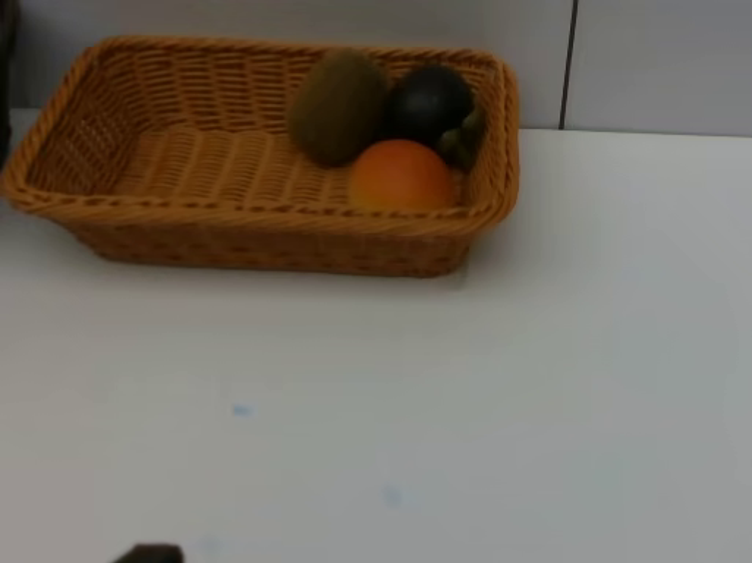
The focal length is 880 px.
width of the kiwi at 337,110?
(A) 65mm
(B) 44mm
(A)
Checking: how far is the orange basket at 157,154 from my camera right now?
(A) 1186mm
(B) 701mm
(B)
